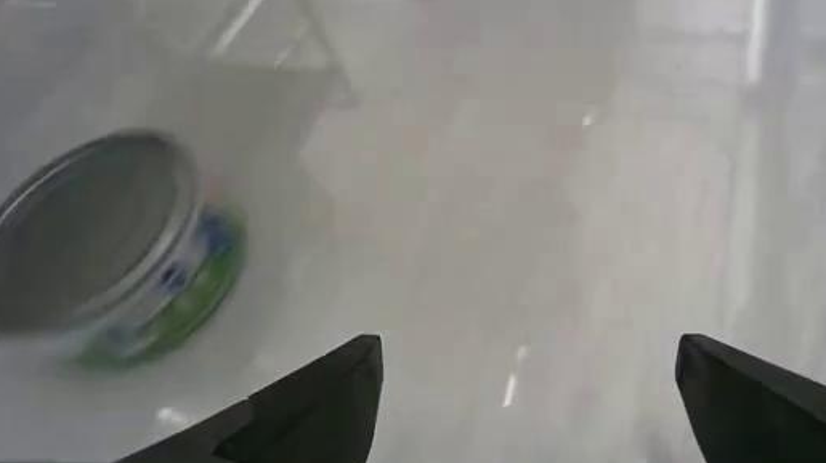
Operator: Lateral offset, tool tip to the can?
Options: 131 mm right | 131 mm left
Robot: 131 mm left
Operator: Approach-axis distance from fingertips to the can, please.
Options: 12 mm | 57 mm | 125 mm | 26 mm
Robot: 57 mm
